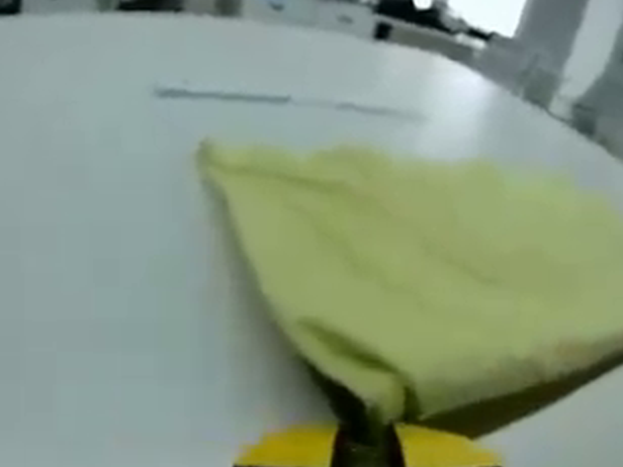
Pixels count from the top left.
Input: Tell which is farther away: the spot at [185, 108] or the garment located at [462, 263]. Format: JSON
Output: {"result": "spot at [185, 108]"}
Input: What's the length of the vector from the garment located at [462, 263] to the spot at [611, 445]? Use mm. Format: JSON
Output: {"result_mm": 119}
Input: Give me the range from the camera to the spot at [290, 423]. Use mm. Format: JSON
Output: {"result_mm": 129}
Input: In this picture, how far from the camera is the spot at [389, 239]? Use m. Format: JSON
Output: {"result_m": 0.211}
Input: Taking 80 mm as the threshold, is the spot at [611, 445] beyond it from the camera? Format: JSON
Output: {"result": true}
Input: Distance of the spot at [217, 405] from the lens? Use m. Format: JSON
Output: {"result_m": 0.128}
